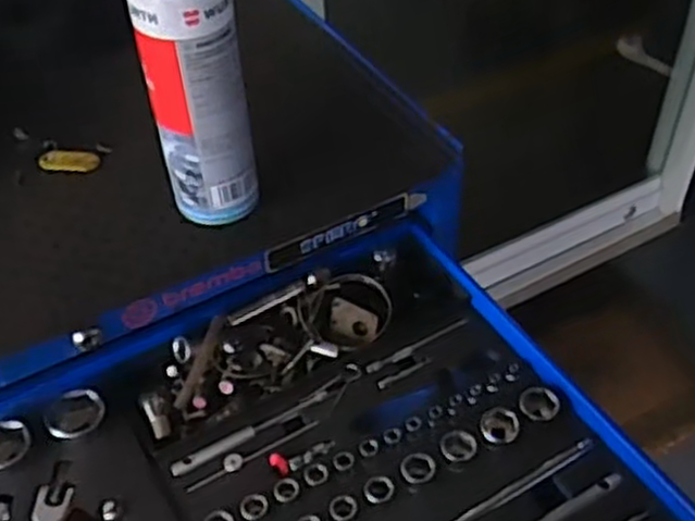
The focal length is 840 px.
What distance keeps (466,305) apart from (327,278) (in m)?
0.119

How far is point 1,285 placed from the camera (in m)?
0.611

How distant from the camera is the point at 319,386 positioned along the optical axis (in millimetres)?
650

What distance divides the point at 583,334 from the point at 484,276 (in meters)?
0.250

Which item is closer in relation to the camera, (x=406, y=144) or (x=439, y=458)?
(x=439, y=458)

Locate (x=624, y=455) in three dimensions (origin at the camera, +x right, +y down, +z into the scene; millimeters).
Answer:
(198, 139, 580)

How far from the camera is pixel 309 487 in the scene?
0.579 meters

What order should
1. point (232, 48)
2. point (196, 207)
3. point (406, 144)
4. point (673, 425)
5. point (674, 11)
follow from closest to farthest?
point (232, 48), point (196, 207), point (406, 144), point (673, 425), point (674, 11)

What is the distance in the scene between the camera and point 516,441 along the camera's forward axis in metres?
0.596

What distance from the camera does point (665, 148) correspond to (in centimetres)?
186.4

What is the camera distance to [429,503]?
57.0 cm

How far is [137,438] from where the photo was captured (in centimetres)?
61.2

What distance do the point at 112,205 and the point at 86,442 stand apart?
0.184 metres

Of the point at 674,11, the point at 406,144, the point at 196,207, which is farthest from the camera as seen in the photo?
the point at 674,11

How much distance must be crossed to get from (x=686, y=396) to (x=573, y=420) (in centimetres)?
109.8

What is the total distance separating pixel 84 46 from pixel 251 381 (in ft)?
1.171

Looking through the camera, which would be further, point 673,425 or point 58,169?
point 673,425

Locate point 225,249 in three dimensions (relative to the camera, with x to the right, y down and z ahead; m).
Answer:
(-0.092, -0.008, 0.647)

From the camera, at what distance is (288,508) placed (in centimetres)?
56.6

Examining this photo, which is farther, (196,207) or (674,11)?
(674,11)

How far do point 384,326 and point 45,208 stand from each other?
0.279 m

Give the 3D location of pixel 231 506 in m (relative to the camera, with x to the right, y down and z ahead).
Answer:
(-0.079, 0.167, 0.568)

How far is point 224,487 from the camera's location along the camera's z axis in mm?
584
